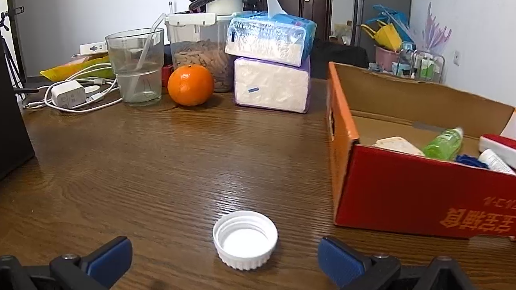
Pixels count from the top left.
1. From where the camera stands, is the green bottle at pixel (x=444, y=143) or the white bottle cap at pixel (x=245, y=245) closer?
the white bottle cap
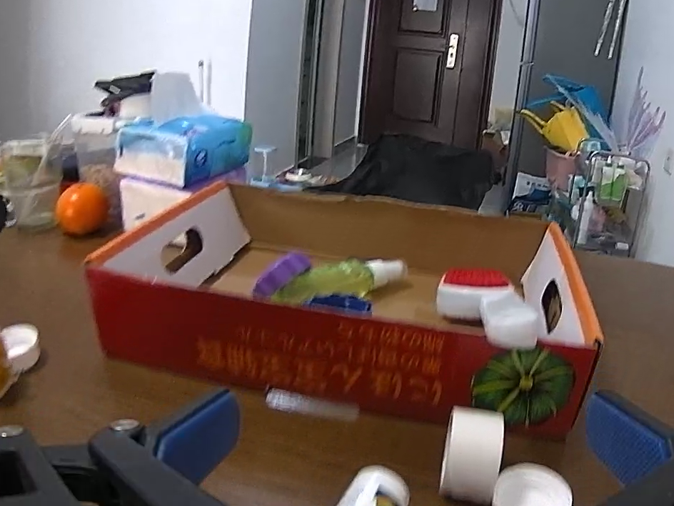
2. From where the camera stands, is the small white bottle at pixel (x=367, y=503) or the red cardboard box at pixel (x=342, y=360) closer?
the small white bottle
